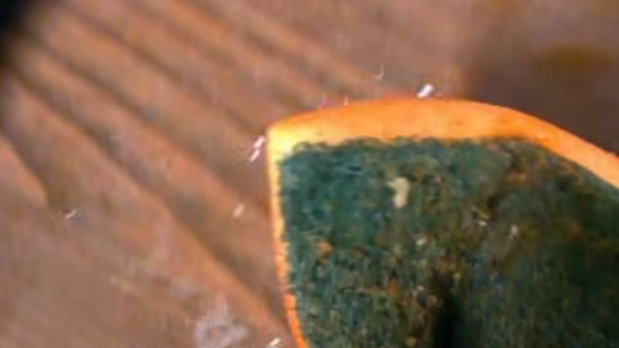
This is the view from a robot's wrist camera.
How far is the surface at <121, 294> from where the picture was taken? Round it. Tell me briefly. It's about 16 centimetres away.
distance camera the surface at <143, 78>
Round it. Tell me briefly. It's about 17 centimetres away.
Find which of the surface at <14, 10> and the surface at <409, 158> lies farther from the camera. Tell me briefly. The surface at <14, 10> is deeper.
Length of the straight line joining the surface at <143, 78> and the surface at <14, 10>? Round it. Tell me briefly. Best guess: 4 centimetres.
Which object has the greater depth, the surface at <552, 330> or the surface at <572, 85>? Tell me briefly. The surface at <572, 85> is the more distant one.
